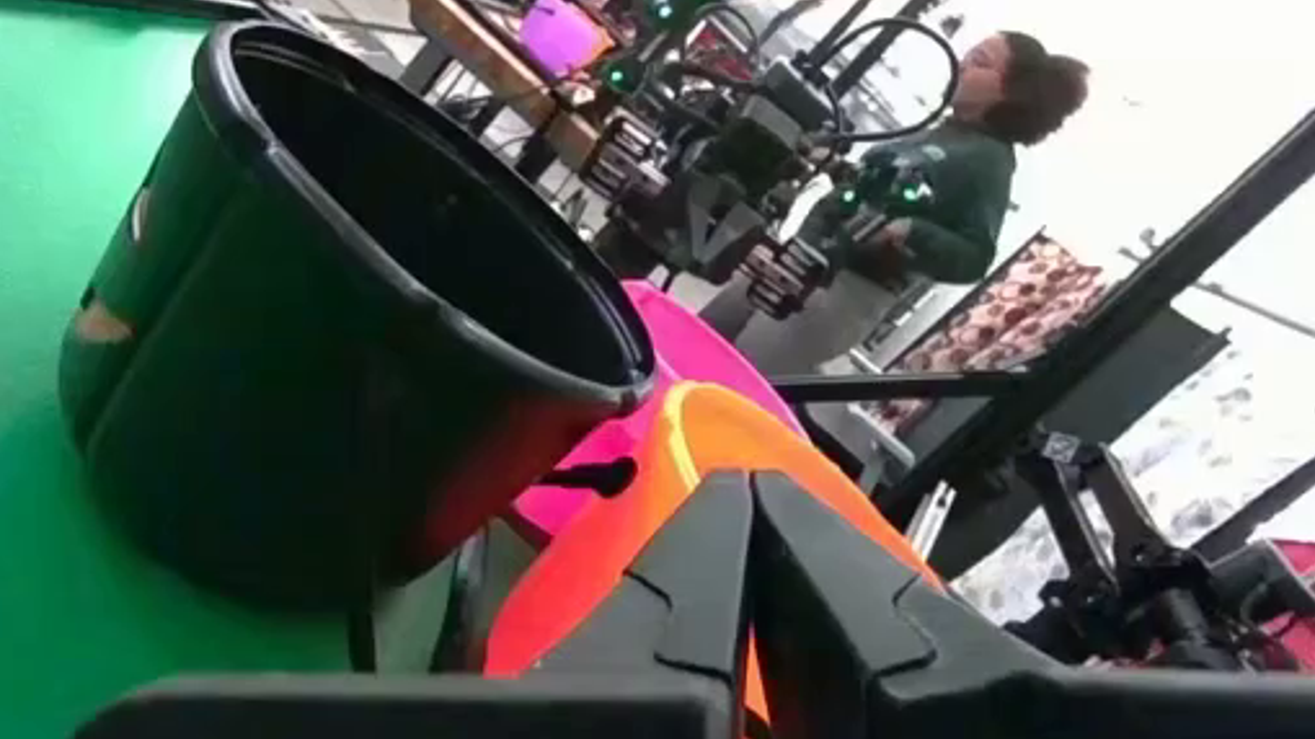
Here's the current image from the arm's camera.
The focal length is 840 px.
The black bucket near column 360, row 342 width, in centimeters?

14.1 cm

